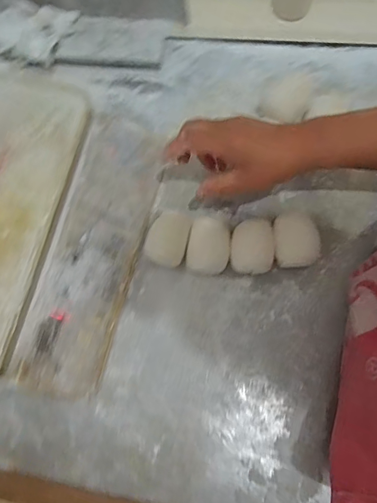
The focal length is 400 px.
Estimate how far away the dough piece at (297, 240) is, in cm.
46.9
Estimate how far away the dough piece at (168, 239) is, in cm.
48.3
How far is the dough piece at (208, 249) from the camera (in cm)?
47.0
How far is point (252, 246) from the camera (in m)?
0.459
